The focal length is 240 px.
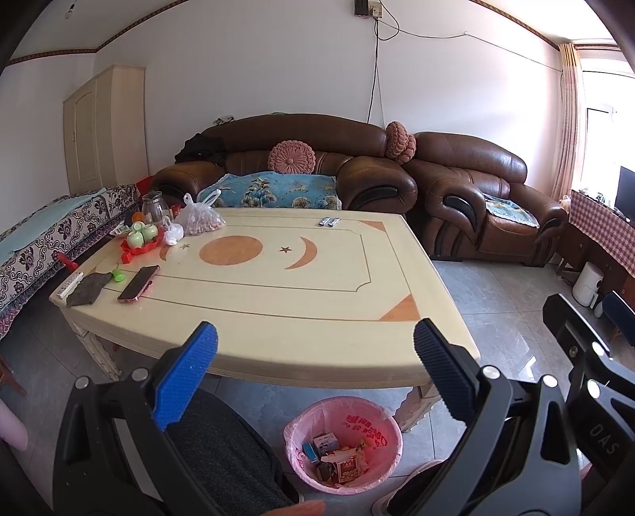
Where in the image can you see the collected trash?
(337,461)

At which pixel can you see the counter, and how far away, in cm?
(278,302), 54.4 cm

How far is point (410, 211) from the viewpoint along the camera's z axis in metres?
1.659

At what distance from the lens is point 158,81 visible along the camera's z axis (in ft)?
5.796

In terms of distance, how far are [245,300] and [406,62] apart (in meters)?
2.378

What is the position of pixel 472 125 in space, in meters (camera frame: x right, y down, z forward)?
(1.523, -1.281, 1.795)

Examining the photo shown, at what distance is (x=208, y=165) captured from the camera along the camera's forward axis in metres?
1.704

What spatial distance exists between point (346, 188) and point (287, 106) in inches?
46.20

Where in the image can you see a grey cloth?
(88, 288)

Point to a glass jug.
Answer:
(154, 206)

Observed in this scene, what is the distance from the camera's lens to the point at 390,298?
560 mm

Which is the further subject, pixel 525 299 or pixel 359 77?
pixel 359 77

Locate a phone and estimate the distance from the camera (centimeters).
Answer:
[138, 282], 54.2 centimeters

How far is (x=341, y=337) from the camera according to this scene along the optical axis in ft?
1.499

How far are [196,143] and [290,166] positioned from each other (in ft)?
2.880

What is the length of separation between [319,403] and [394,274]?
1.293ft

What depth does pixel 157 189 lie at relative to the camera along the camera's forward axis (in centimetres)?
148.4

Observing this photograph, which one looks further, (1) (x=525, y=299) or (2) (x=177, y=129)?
(2) (x=177, y=129)

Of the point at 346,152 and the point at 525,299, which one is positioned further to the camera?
the point at 346,152

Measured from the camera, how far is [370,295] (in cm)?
57.1

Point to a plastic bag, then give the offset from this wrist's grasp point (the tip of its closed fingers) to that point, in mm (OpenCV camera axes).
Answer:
(199,218), offset (-445, -172, 704)

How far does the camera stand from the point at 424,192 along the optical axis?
143.7cm

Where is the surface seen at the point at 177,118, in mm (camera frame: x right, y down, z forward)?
(-1493, -1459, 1998)
